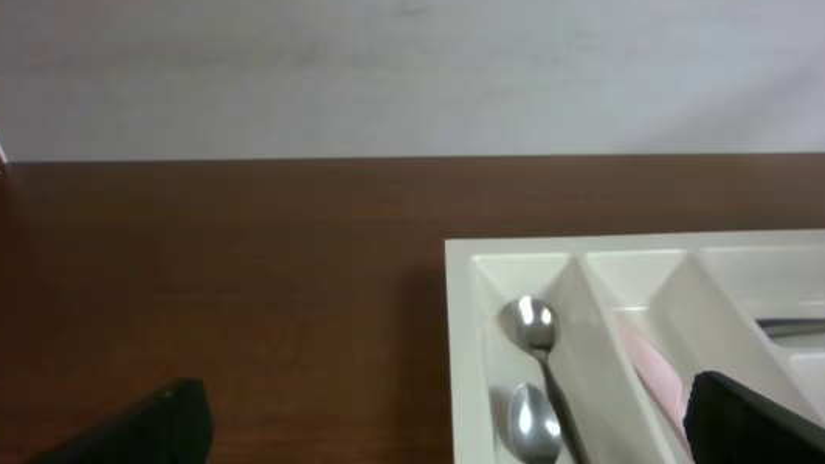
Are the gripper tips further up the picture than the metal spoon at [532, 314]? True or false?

False.

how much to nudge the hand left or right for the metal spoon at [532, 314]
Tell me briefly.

It comes to 2.1 inches right.

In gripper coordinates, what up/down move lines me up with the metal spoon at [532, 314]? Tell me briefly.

You'd move 5.2 inches down.

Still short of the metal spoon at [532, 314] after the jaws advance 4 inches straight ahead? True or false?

True

